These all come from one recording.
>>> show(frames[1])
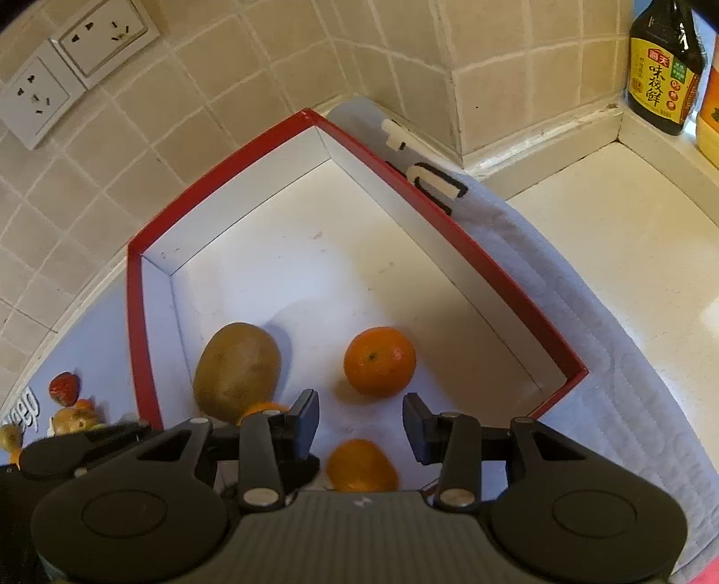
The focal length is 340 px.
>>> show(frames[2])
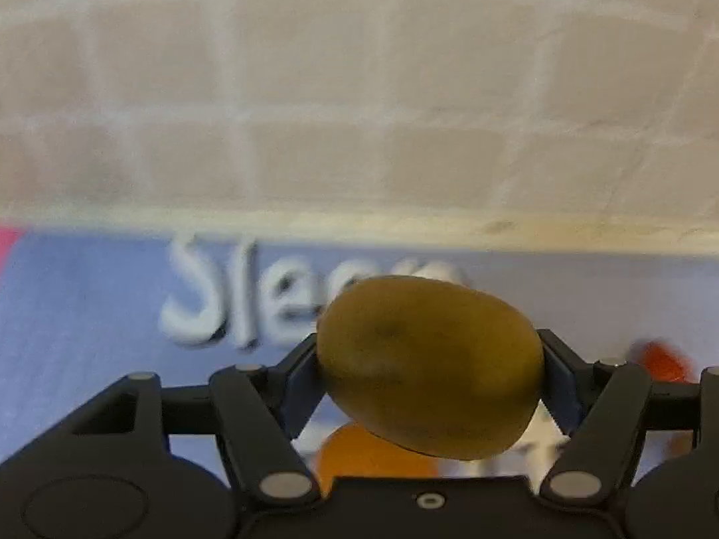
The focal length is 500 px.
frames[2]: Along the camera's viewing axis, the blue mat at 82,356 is 23 centimeters out.
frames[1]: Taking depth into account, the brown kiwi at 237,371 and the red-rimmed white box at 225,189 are 19 centimeters apart.
